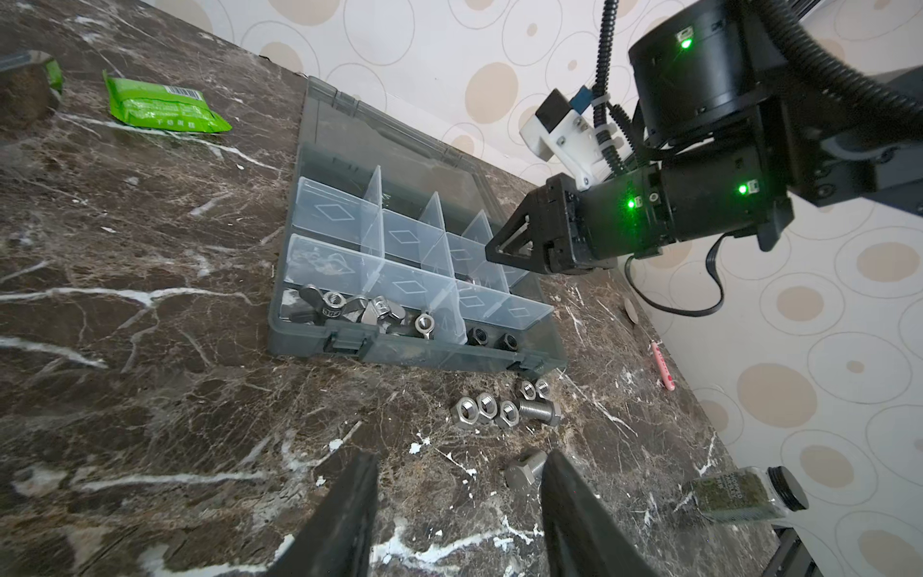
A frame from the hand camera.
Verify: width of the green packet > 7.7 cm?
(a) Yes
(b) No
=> (b)
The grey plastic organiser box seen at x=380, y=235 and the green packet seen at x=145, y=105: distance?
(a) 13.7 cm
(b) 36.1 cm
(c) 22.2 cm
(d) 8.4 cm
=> (c)
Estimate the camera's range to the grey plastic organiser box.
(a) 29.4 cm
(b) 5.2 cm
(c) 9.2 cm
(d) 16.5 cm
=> (a)
